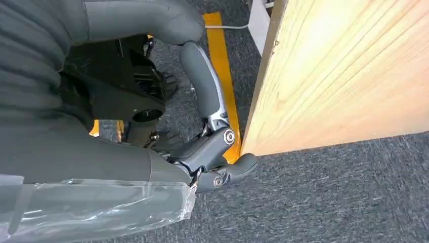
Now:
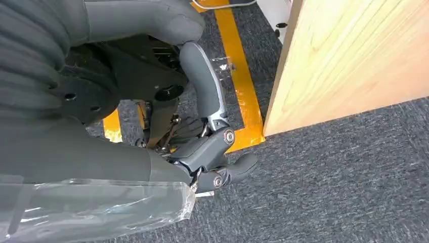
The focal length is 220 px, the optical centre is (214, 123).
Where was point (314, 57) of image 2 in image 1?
[282, 106]
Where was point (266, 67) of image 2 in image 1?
[250, 91]
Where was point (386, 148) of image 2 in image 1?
[353, 181]
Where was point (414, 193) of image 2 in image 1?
[374, 226]
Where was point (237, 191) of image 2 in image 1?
[209, 210]
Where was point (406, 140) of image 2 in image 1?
[372, 175]
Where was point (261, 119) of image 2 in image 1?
[239, 140]
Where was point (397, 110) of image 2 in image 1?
[366, 146]
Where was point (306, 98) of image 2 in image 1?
[279, 134]
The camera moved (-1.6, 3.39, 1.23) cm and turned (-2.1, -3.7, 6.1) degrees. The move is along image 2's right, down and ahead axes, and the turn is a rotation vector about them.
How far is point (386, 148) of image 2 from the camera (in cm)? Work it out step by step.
Match in image 1: (353, 181)
Lens distortion: small
With the camera's turn undone = (353, 181) rotated by (2.1, 3.7, -6.1) degrees = (378, 159)
Parallax in y = 159 - 148 = 11 px
Pixels from centre = 159 - 123 = 36 px
Depth = (focal length * move down - pixels from centre * move ahead) / parallax = (220 * 3.39 - 36 * 1.23) / 11 = (745.8 - 44.28) / 11 = 701.52 / 11 = 63.8 cm
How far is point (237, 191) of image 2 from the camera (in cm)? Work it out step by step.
Match in image 1: (209, 210)
Lens distortion: small
With the camera's turn undone = (209, 210) rotated by (2.1, 3.7, -6.1) degrees = (232, 200)
Parallax in y = 200 - 191 = 9 px, too small to triangulate
Depth by eye ~ 67.5 cm
